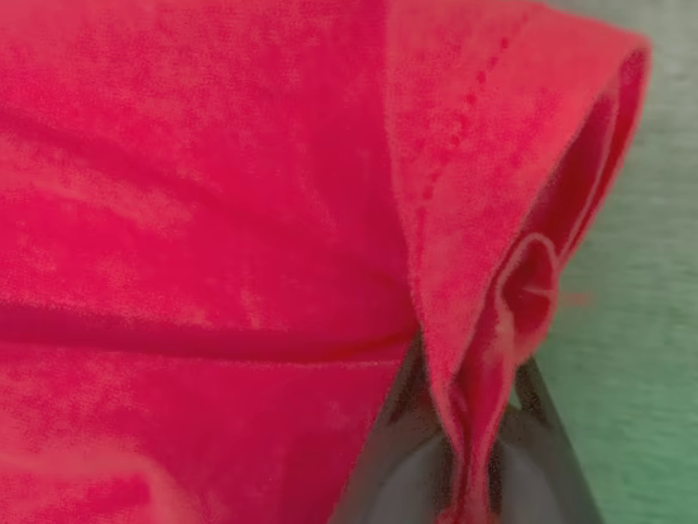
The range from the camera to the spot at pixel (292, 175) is 4 in.
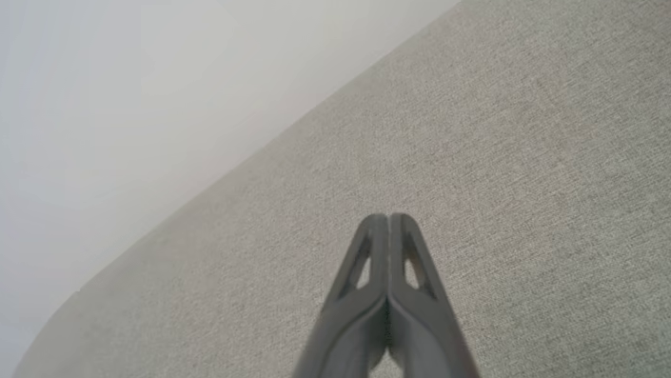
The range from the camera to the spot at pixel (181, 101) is 28 in.
